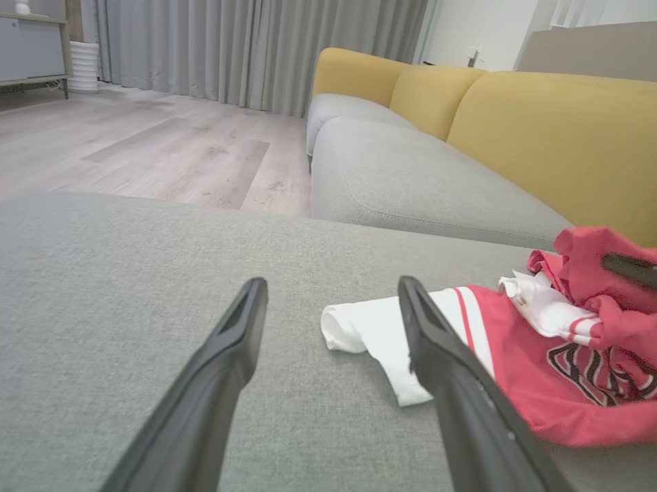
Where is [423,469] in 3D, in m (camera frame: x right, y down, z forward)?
(0.048, 0.113, 0.161)

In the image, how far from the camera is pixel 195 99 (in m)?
3.27

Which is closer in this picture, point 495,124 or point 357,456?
point 357,456

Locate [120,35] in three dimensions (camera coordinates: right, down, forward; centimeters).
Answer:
(-189.1, -192.9, 305.9)

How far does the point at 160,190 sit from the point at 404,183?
1.01 m

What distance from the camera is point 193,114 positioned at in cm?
265.6

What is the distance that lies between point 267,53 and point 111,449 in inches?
145.49

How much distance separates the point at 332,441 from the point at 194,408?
0.13m

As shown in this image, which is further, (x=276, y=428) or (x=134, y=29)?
(x=134, y=29)

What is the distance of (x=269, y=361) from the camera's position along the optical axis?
0.656 feet

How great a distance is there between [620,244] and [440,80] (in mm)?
1827

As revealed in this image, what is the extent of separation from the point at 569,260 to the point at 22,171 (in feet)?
5.50

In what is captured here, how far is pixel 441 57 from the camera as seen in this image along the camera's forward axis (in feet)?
8.62

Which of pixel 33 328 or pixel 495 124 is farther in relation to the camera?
pixel 495 124

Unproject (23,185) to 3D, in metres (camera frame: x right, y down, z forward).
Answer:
(-1.060, -0.212, 1.142)

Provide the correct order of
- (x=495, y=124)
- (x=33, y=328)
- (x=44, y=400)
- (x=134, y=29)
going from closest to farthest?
(x=44, y=400)
(x=33, y=328)
(x=495, y=124)
(x=134, y=29)

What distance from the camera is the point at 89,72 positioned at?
256.8 centimetres

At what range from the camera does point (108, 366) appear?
0.590 ft

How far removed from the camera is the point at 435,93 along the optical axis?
1.80m

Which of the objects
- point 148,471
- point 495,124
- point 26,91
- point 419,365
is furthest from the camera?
point 26,91

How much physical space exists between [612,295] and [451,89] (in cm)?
168.3

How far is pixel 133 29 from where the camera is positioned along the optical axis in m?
3.06

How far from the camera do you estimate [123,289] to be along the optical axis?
0.24 meters
